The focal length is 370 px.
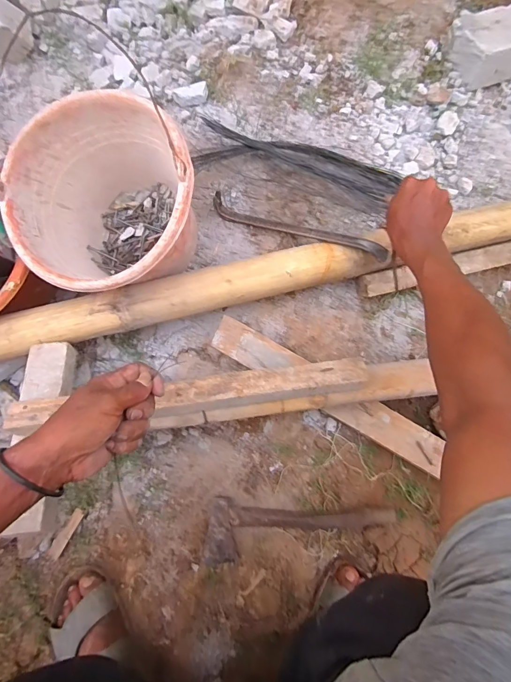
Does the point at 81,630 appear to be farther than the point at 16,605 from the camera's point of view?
No

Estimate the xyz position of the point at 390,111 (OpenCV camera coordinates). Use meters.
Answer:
(0.276, -0.467, 0.760)

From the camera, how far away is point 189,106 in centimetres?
74.7

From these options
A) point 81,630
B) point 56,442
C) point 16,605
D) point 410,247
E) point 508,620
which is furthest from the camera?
point 16,605

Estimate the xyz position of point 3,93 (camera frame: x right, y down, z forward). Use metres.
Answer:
(-0.576, -0.565, 0.849)

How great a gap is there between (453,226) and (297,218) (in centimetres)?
25.6

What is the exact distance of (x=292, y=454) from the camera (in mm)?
608

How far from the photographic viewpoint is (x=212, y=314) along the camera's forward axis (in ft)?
2.15

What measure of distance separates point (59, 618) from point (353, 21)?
1195 millimetres

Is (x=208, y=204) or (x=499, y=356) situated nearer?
(x=499, y=356)

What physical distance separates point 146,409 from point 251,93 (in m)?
0.68

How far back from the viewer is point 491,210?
2.015 ft

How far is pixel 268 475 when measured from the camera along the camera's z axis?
1.963 ft

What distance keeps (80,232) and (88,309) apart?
17.9cm

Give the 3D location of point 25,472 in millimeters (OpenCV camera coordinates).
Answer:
(-183, 104, 296)

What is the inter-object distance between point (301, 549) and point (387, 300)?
435 mm

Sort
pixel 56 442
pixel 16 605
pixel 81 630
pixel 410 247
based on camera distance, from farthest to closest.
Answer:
pixel 16 605
pixel 81 630
pixel 410 247
pixel 56 442

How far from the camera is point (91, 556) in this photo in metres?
0.59

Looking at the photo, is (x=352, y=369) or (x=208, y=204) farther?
(x=208, y=204)

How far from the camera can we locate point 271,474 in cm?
59.9

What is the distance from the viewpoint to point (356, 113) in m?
0.75

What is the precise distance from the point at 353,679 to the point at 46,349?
0.53 meters

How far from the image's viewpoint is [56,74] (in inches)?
33.67
